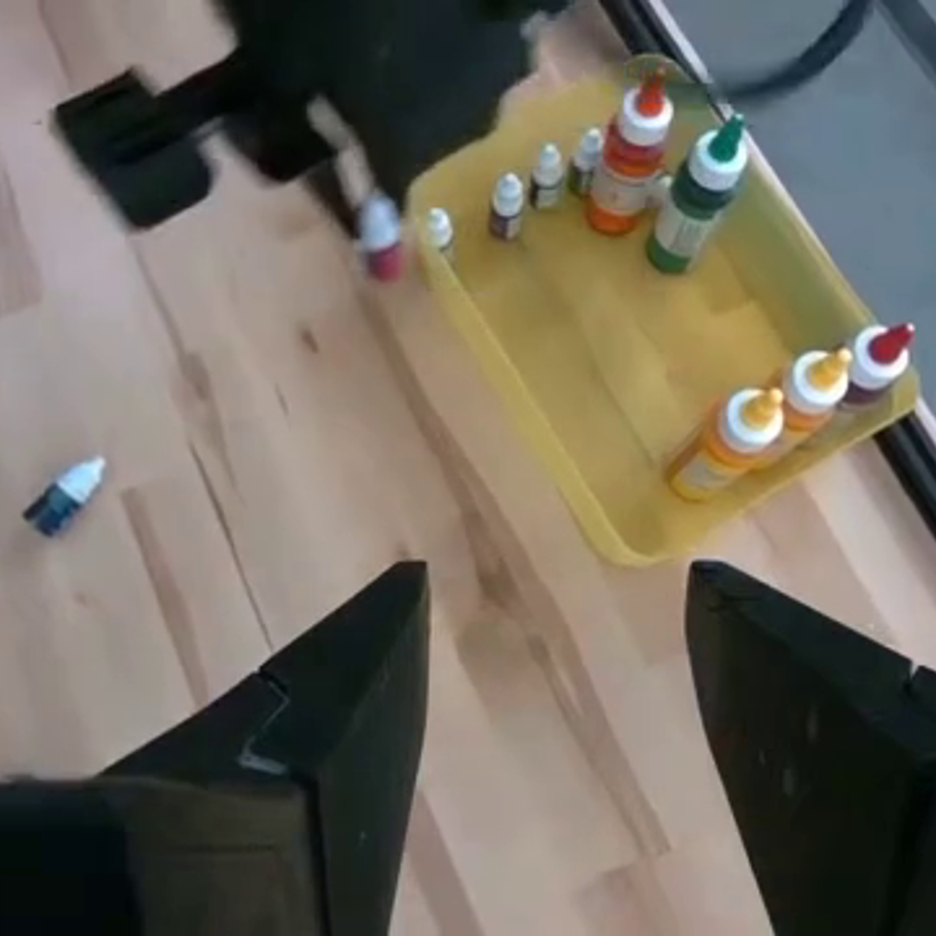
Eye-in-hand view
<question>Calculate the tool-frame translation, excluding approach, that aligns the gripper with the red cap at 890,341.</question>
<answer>0.177 m to the right, 0.032 m down</answer>
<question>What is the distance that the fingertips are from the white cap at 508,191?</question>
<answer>0.416 m</answer>
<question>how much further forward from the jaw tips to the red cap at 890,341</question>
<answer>0.299 m</answer>
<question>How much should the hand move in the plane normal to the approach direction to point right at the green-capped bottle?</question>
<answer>0.101 m to the right, 0.041 m up</answer>
